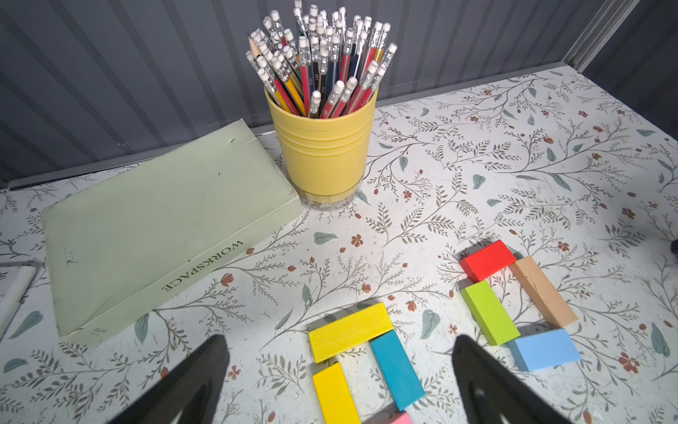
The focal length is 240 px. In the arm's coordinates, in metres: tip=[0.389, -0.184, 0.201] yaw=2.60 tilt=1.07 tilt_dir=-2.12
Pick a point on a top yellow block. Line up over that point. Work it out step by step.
Top yellow block: pixel (366, 324)
Spot straight below the gripper: (335, 367)
Error right in the image ≈ 0.033 m
Error up in the image ≈ 0.038 m
Image right, in the arm's axes = (cos(yaw), sin(yaw)) = (cos(2.60), sin(2.60)) = (-0.857, 0.516)
Image up, in the arm's axes = (-sin(yaw), cos(yaw)) = (-0.516, -0.857)
Move = error right × image right + error up × image up = 0.033 × (-0.857, 0.516) + 0.038 × (-0.516, -0.857) = (-0.048, -0.016) m
Goal = tip + move = (0.389, -0.184) + (-0.048, -0.016) = (0.341, -0.200) m
Distance to move = √((-0.048)² + (-0.016)²) = 0.051 m
Already lined up (within 0.02 m)? 0.051 ≥ 0.02, so no
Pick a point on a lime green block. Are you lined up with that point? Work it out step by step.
Lime green block: pixel (493, 318)
Spot straight below the gripper: (335, 367)
Error right in the image ≈ 0.174 m
Error up in the image ≈ 0.042 m
Image right, in the arm's axes = (cos(yaw), sin(yaw)) = (cos(2.60), sin(2.60)) = (-0.857, 0.516)
Image up, in the arm's axes = (-sin(yaw), cos(yaw)) = (-0.516, -0.857)
Move = error right × image right + error up × image up = 0.174 × (-0.857, 0.516) + 0.042 × (-0.516, -0.857) = (-0.171, 0.054) m
Goal = tip + move = (0.389, -0.184) + (-0.171, 0.054) = (0.218, -0.130) m
Distance to move = √((-0.171)² + 0.054²) = 0.179 m
Lined up (within 0.02 m)? 0.179 ≥ 0.02, so no
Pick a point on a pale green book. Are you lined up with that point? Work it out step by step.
Pale green book: pixel (142, 233)
Spot straight below the gripper: (335, 367)
Error right in the image ≈ -0.231 m
Error up in the image ≈ 0.127 m
Image right, in the arm's axes = (cos(yaw), sin(yaw)) = (cos(2.60), sin(2.60)) = (-0.857, 0.516)
Image up, in the arm's axes = (-sin(yaw), cos(yaw)) = (-0.516, -0.857)
Move = error right × image right + error up × image up = -0.231 × (-0.857, 0.516) + 0.127 × (-0.516, -0.857) = (0.132, -0.228) m
Goal = tip + move = (0.389, -0.184) + (0.132, -0.228) = (0.521, -0.412) m
Distance to move = √(0.132² + (-0.228)²) = 0.263 m
Lined up (within 0.02 m)? 0.263 ≥ 0.02, so no
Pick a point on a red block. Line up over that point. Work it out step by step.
Red block: pixel (495, 257)
Spot straight below the gripper: (335, 367)
Error right in the image ≈ 0.201 m
Error up in the image ≈ 0.110 m
Image right, in the arm's axes = (cos(yaw), sin(yaw)) = (cos(2.60), sin(2.60)) = (-0.857, 0.516)
Image up, in the arm's axes = (-sin(yaw), cos(yaw)) = (-0.516, -0.857)
Move = error right × image right + error up × image up = 0.201 × (-0.857, 0.516) + 0.110 × (-0.516, -0.857) = (-0.229, 0.009) m
Goal = tip + move = (0.389, -0.184) + (-0.229, 0.009) = (0.160, -0.175) m
Distance to move = √((-0.229)² + 0.009²) = 0.229 m
Already lined up (within 0.02 m)? 0.229 ≥ 0.02, so no
